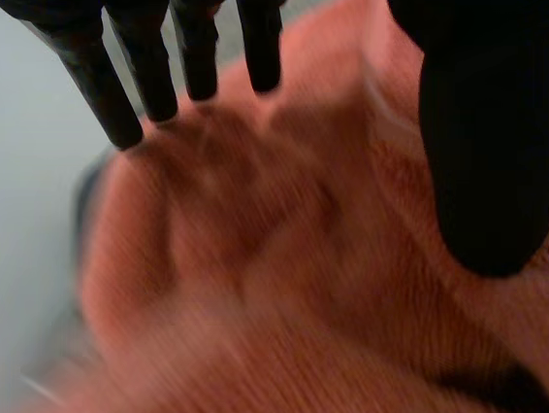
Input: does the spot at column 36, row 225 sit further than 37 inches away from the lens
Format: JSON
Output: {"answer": false}
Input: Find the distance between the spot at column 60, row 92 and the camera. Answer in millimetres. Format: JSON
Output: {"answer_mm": 461}
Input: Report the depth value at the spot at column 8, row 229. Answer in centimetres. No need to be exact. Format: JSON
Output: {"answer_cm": 48}
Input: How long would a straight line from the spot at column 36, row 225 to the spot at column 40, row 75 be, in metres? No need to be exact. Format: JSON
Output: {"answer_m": 0.19}
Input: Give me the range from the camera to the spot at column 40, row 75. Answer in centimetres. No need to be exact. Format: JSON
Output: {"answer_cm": 45}
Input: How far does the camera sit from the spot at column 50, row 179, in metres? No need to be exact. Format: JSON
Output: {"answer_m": 0.48}
